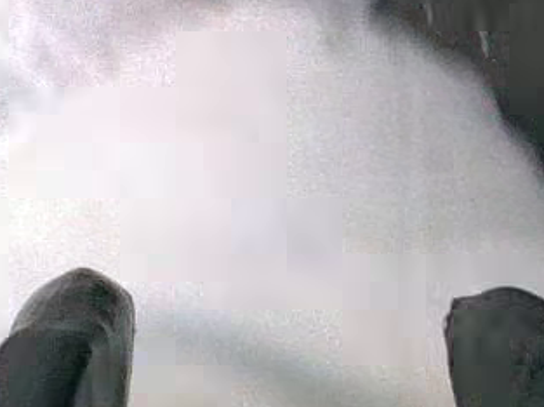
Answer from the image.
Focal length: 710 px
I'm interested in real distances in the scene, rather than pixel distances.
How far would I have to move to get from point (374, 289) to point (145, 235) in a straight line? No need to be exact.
It comes to 74 millimeters.
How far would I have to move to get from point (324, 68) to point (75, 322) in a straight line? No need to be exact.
It comes to 326 millimeters.
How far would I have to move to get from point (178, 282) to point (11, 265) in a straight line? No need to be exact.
It comes to 59 millimeters.
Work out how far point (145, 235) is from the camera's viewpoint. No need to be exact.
Looks like 223 millimeters.
